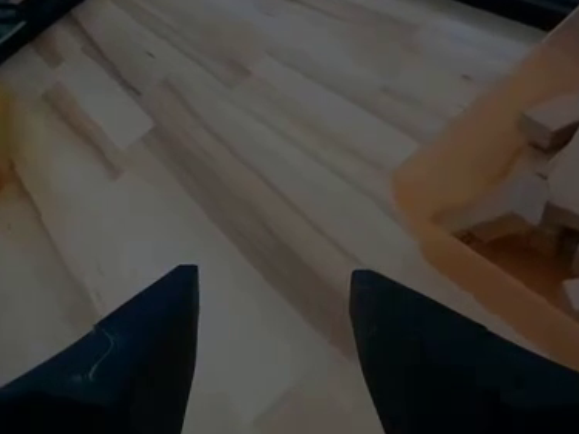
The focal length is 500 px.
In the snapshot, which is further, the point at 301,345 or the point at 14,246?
the point at 14,246

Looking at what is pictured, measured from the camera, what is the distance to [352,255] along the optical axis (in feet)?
1.079

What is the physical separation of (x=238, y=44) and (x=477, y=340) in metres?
0.455

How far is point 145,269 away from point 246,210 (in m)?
0.087

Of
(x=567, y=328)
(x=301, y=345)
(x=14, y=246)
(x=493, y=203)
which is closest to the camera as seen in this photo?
(x=567, y=328)

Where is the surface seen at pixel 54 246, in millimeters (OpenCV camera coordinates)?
(-199, 25, 407)

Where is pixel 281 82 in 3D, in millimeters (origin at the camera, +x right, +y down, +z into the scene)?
(-8, -117, 435)

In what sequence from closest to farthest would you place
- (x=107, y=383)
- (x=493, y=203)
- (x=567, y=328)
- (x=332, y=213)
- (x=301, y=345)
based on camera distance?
(x=107, y=383)
(x=567, y=328)
(x=493, y=203)
(x=301, y=345)
(x=332, y=213)

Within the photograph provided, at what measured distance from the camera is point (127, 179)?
0.425m

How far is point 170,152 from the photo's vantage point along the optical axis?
429mm

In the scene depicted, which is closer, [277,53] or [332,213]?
[332,213]

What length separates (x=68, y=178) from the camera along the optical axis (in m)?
0.449

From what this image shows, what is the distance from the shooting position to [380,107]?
38.9 centimetres

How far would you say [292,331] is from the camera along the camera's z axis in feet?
1.022

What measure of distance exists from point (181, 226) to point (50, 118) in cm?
24.5

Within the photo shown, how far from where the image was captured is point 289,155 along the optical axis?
0.389m

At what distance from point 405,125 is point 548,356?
184 millimetres

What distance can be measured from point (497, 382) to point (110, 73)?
21.17 inches

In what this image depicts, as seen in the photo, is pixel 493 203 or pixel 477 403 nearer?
pixel 477 403

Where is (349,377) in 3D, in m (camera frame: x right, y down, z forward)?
(0.033, 0.089, 0.288)

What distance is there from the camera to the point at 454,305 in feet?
0.964

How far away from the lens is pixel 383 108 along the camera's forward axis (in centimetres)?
38.7

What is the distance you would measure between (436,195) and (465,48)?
0.504 ft
